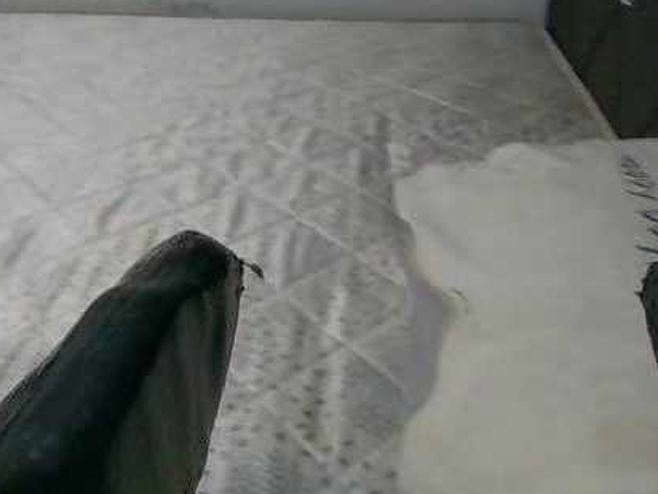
larger camera distance pixel x=301, y=176 or pixel x=535, y=430	pixel x=301, y=176
viewer distance to pixel x=601, y=360	13.7 inches
closest between pixel x=625, y=37 and pixel x=396, y=371	pixel x=396, y=371
camera depth of pixel x=45, y=323	24.5 inches
camera range to pixel x=109, y=269	27.0 inches
